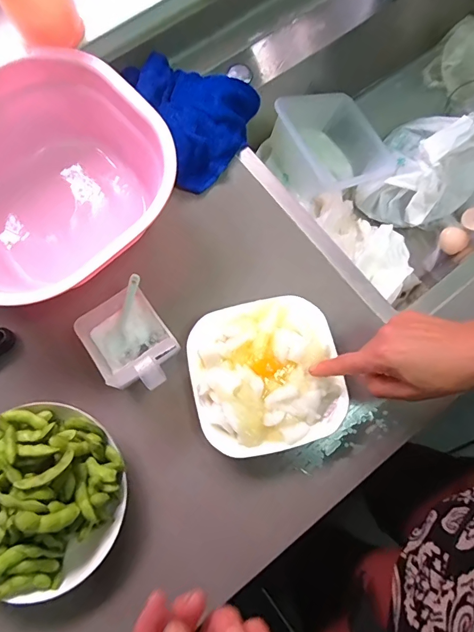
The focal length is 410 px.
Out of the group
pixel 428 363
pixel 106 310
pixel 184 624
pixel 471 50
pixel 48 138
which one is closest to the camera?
pixel 184 624

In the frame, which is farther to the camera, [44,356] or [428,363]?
[44,356]

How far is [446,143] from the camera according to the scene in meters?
0.609

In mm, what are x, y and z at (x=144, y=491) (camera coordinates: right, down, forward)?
(-99, 186, 442)

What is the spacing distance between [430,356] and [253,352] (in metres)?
0.173

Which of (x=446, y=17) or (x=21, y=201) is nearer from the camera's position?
(x=21, y=201)

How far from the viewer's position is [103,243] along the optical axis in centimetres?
50.6

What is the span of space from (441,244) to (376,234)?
13.2 cm

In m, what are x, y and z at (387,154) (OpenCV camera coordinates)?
(0.253, -0.274, 0.683)

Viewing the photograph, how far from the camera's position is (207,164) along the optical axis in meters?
0.512

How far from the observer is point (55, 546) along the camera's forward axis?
1.256 ft

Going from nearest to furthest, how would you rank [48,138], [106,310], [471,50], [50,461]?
[50,461], [106,310], [48,138], [471,50]

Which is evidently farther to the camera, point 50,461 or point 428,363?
point 50,461

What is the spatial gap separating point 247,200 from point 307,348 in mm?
206

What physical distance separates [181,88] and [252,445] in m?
0.451

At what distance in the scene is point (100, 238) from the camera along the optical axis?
0.505m

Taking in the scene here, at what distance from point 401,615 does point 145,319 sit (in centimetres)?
34.9

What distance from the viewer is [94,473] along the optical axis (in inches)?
15.74

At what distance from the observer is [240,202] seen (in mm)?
517

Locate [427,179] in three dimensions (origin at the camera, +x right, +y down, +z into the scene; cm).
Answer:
(29.3, -21.1, 62.8)

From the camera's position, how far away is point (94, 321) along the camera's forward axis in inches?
17.65

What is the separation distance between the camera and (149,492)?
0.443 metres

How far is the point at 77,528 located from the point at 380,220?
61.2cm
